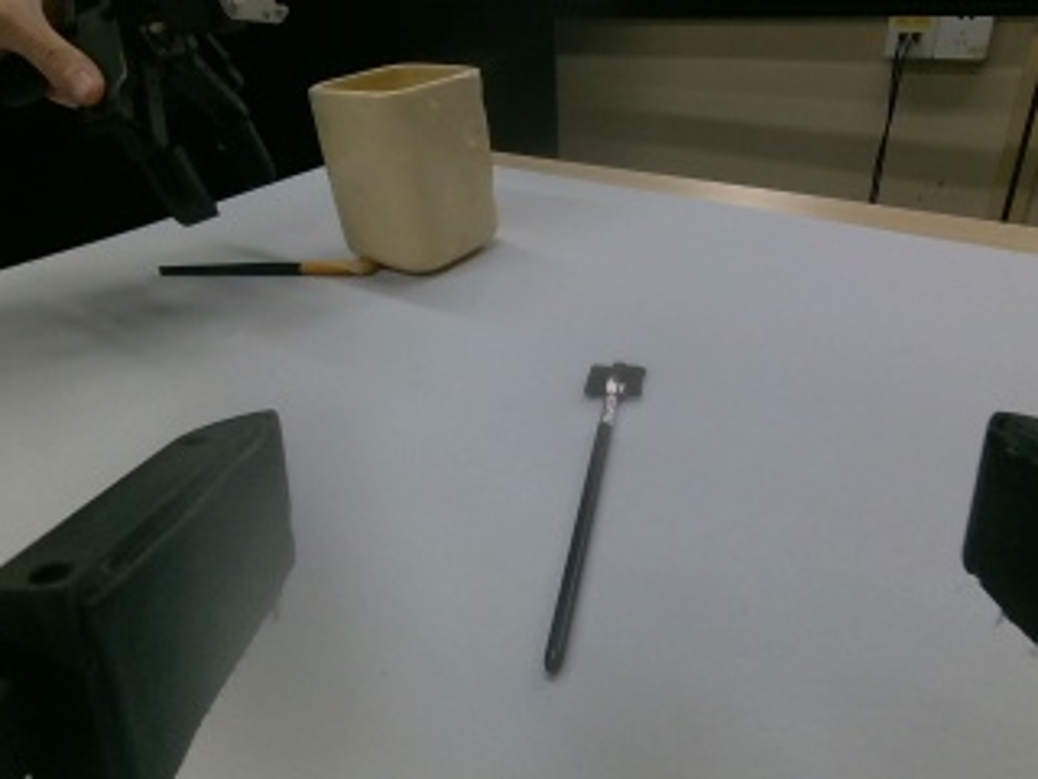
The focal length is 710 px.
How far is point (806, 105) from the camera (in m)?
1.467
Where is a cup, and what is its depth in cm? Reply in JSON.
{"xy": [400, 111], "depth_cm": 38.4}
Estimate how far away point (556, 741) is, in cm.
18.2
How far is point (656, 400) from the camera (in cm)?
30.6
